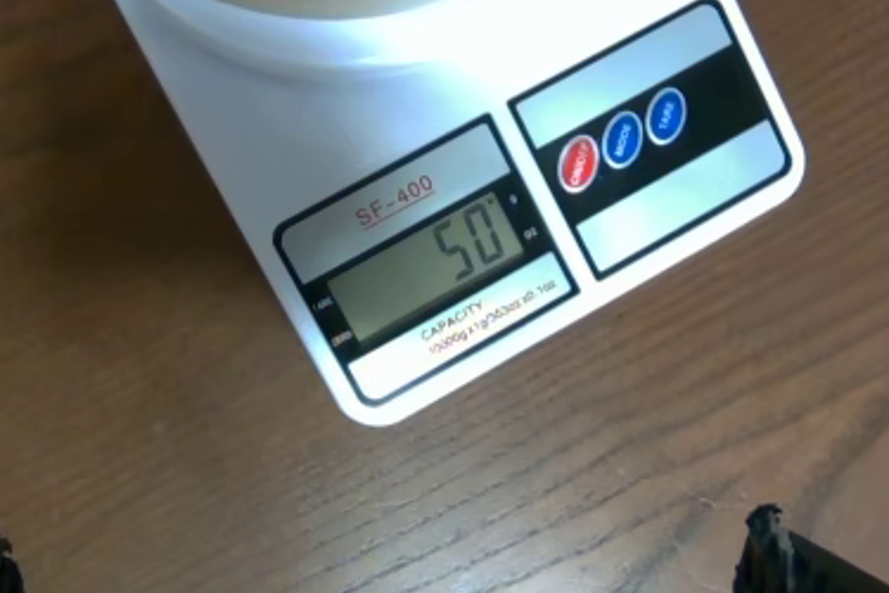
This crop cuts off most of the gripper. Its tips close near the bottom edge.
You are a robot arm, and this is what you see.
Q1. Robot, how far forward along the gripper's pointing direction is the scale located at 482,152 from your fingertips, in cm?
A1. 13.8

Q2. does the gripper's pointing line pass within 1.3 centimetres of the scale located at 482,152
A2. No

